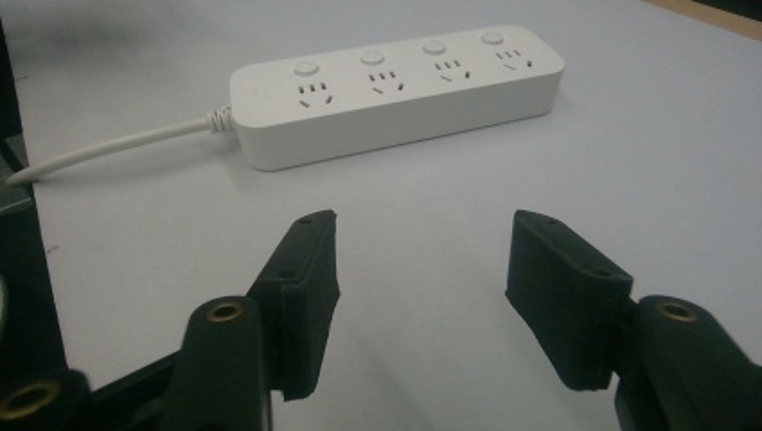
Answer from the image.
Please report the distance between the lens and the power strip at <336, 103>.
21.4 cm
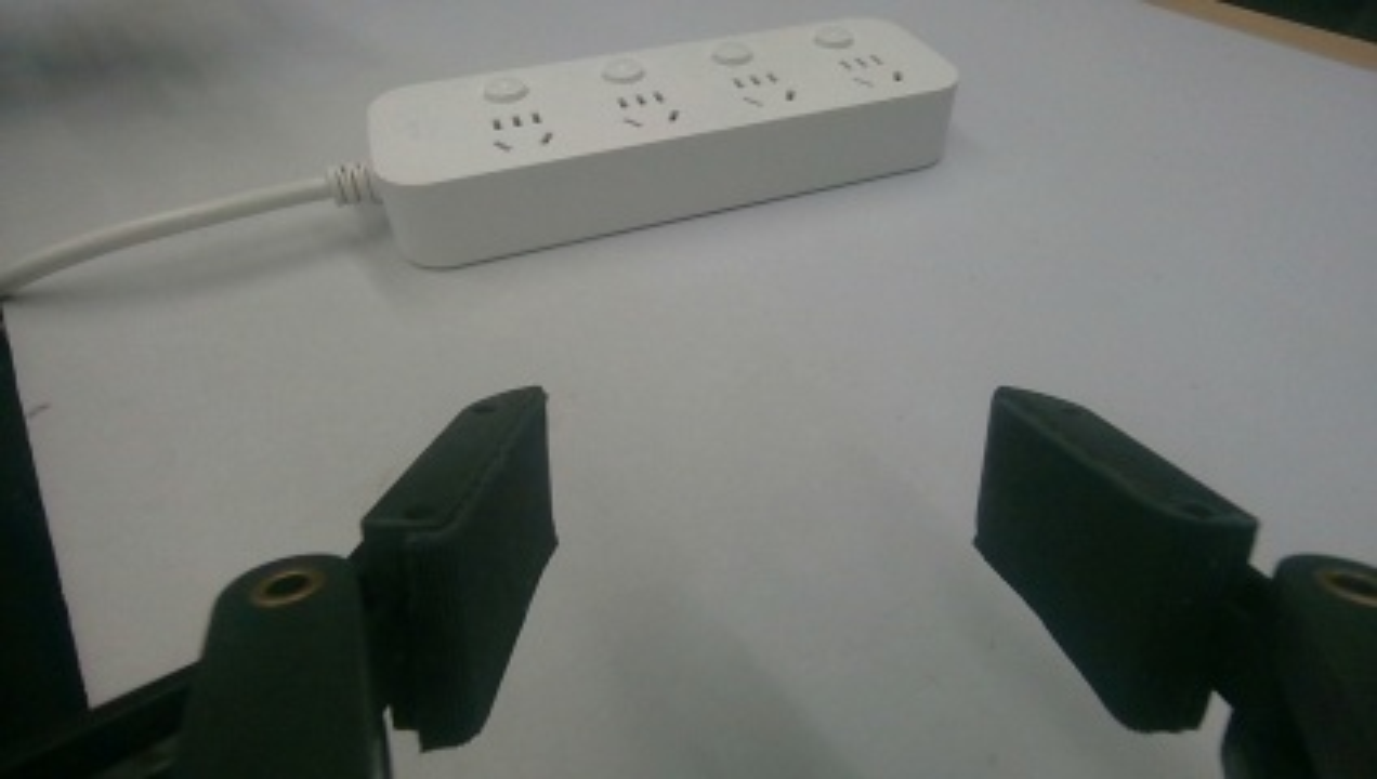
Please report the distance between the lens and the power strip at <534, 157>.
21.2 cm
